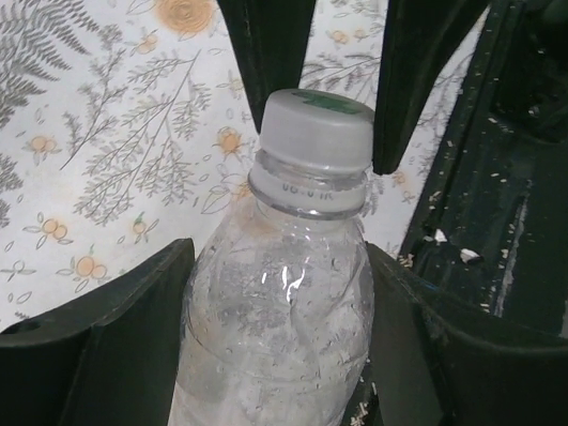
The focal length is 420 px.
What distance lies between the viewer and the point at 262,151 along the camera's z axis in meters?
0.104

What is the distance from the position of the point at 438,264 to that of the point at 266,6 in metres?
0.279

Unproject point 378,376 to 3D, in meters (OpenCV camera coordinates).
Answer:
(0.028, 0.048, 0.124)

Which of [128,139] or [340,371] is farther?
[128,139]

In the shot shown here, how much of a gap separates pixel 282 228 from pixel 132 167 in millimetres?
223

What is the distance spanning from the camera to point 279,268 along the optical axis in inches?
4.21

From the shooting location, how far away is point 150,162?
301 mm

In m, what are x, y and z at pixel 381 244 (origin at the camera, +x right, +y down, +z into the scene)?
(0.073, 0.024, 0.317)

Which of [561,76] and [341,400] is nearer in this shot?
[341,400]

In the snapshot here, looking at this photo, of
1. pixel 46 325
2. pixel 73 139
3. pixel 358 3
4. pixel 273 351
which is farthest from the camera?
pixel 358 3

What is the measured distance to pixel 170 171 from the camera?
30.2 cm

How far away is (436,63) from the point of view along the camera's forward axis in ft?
0.270

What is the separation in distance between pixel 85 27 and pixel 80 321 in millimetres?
310

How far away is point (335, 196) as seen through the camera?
0.330 feet

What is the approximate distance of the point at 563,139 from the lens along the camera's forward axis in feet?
1.195

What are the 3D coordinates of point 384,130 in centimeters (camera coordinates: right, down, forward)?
(2.4, -1.9, 9.8)

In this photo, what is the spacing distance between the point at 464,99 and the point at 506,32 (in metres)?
0.088

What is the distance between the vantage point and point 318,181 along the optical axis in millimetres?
99

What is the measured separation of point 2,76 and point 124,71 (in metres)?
0.085

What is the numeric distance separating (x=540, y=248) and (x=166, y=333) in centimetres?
32.7

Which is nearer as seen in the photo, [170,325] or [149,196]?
[170,325]

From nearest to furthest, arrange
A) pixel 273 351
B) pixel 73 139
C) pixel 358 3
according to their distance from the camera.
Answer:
pixel 273 351
pixel 73 139
pixel 358 3

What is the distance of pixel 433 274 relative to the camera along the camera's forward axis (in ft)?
1.063
